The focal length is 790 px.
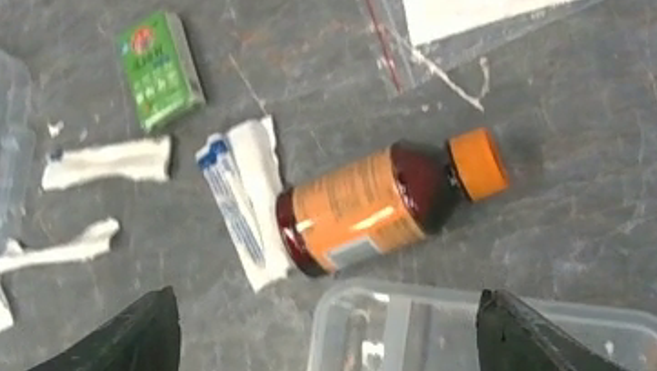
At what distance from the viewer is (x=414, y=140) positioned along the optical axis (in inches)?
14.95

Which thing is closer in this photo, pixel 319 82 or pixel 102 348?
pixel 102 348

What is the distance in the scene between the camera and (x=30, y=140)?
0.471m

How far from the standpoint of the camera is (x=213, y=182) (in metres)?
0.411

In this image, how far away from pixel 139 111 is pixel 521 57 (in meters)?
0.202

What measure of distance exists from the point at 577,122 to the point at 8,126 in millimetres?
321

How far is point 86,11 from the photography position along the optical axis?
0.480 meters

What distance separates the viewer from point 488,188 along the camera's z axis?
332 millimetres

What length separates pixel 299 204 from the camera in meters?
0.348

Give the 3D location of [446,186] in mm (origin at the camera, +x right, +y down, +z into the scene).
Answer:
(50, 1, 335)

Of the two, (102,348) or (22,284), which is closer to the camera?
(102,348)

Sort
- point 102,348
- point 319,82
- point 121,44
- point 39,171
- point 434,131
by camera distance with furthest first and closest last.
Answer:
point 39,171 → point 121,44 → point 319,82 → point 434,131 → point 102,348

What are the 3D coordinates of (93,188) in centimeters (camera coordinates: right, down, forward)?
(-13.4, 0.2, 45.0)

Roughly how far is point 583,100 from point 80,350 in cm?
29.0

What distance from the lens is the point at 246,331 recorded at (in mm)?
394

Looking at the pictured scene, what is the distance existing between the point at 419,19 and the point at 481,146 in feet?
0.297

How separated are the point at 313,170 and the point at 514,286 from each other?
115 millimetres

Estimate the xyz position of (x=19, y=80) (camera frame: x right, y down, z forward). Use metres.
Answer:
(-0.189, -0.064, 0.484)

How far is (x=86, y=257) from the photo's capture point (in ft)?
1.438

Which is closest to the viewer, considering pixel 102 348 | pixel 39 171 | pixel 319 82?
pixel 102 348

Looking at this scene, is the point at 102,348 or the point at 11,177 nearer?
the point at 102,348

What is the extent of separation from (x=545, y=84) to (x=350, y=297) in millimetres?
134

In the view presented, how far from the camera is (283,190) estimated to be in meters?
0.393
